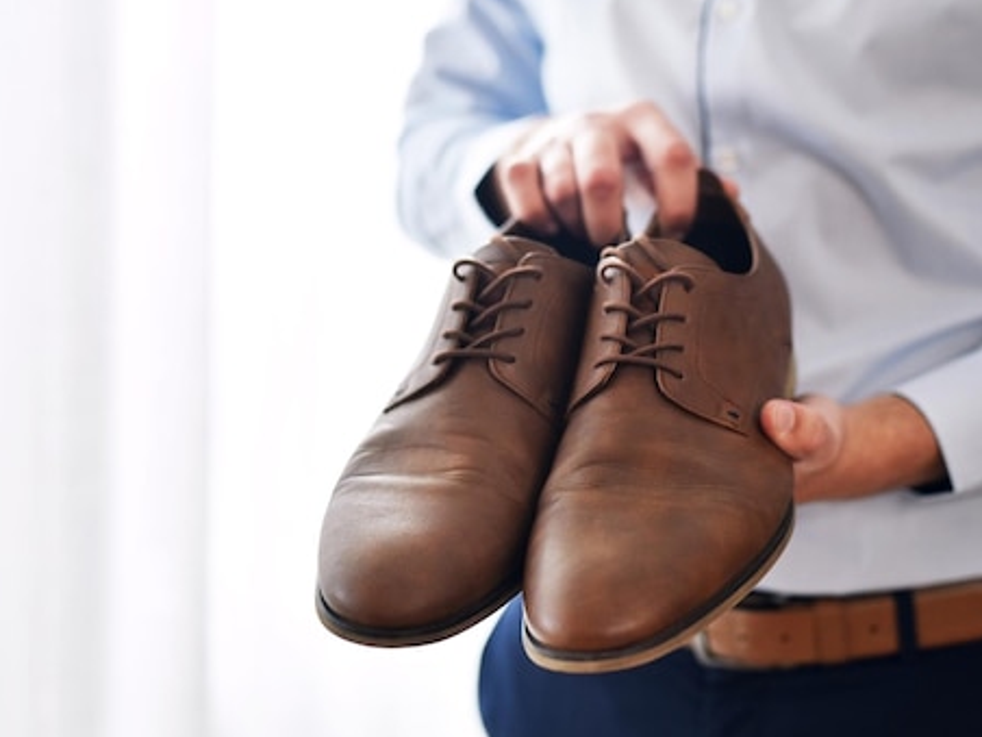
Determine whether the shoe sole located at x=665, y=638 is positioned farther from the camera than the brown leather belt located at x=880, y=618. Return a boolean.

false

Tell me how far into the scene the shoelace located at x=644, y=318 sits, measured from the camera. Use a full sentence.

In camera coordinates, the shoelace located at x=644, y=318 has a depth of 89 cm.

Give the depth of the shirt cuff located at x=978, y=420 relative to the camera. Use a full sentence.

The camera is separated from the shirt cuff located at x=978, y=420 by 96 cm.

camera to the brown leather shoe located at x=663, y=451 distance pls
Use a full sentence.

The depth of the brown leather shoe located at x=663, y=451 is 85 cm.

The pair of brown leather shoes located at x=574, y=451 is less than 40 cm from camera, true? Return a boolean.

false

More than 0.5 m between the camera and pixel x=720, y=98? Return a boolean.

true

